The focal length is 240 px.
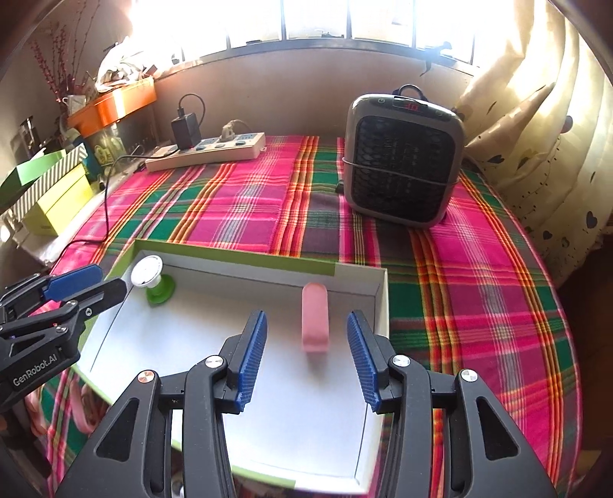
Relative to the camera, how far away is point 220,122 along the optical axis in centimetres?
50.0

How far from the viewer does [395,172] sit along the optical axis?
7.77 inches

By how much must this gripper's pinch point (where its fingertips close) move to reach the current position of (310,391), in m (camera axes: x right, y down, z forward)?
(0.003, 0.053, 0.010)

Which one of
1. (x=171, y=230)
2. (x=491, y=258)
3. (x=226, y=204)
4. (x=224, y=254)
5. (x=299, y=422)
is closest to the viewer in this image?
(x=299, y=422)

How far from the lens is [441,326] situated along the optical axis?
6.48 inches

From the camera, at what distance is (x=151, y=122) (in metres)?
0.474

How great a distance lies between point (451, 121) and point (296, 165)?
246 mm

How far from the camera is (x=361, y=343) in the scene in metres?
0.090

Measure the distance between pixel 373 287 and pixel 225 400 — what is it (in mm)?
139

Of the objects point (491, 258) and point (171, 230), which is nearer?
point (491, 258)

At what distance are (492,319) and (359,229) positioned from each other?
16.7 centimetres

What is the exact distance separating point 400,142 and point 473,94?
329 millimetres

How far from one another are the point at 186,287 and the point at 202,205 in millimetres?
134

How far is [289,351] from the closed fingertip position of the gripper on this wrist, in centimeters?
4.5

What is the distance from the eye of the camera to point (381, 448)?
109 mm

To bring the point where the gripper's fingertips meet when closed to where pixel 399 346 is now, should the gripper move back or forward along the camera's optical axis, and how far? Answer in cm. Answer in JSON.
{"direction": "forward", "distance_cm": 2.9}

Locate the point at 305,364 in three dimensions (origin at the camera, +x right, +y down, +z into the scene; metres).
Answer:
(0.001, 0.075, 0.152)

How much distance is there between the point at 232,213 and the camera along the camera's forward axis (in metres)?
0.271

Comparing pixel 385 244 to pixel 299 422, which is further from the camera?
pixel 385 244

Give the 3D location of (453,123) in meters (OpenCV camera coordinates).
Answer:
(0.129, -0.116, 0.151)

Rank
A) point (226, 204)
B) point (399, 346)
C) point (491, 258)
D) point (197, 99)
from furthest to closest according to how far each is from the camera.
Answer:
point (197, 99)
point (226, 204)
point (491, 258)
point (399, 346)

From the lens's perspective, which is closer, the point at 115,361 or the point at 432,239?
the point at 115,361

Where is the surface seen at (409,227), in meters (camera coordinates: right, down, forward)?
(0.116, -0.033, 0.242)

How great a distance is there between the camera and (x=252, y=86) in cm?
43.0

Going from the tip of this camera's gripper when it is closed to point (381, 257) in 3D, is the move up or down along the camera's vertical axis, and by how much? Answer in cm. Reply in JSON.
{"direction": "up", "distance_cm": 3.6}

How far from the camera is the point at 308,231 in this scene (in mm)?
243

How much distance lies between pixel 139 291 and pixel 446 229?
346 mm
